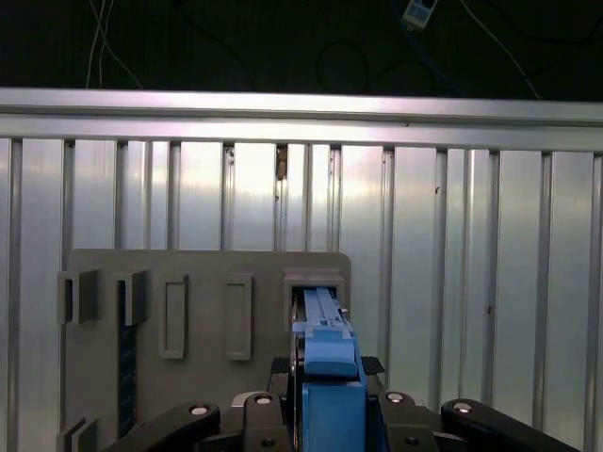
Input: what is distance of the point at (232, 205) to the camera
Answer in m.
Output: I'd say 0.279 m.
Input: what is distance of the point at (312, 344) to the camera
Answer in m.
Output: I'd say 0.129 m.
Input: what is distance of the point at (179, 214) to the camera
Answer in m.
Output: I'd say 0.278 m.
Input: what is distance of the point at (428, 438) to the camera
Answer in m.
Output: I'd say 0.097 m.
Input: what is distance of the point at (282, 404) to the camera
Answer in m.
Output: I'd say 0.116 m.
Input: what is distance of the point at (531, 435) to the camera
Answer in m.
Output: I'd say 0.098 m.
